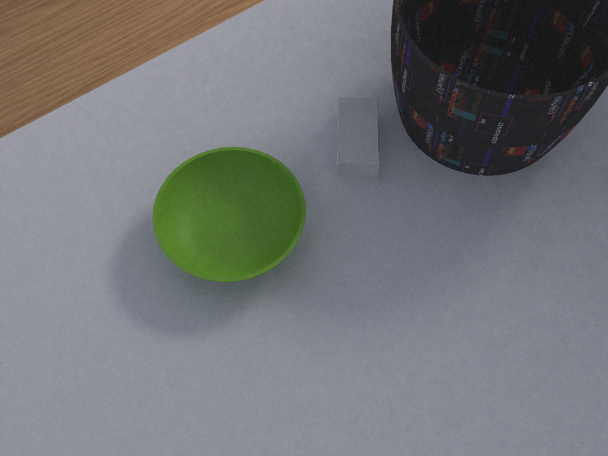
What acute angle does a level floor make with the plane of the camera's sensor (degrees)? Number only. 27
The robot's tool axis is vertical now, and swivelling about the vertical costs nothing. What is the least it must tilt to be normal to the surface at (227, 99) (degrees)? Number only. 0
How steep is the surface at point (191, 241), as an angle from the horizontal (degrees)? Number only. 26
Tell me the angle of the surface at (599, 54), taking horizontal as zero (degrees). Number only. 84
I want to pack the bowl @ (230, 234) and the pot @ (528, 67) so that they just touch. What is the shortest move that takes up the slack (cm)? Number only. 10
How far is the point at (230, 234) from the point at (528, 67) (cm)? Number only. 29
